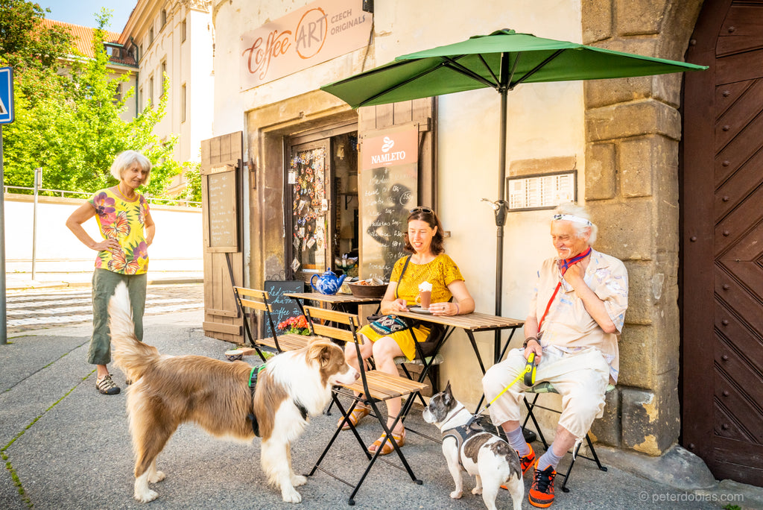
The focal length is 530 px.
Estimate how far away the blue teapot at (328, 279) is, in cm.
485.9
